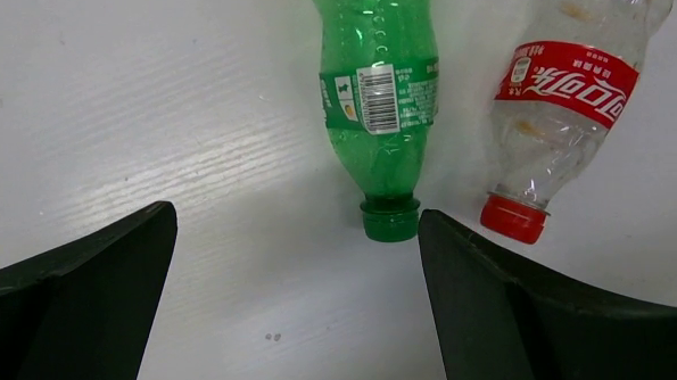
Direction to move the gripper sideways, toward the red-labelled bottle at (563, 106): right.
Direction to move the gripper sideways, away from the green bottle at (378, 83): left.
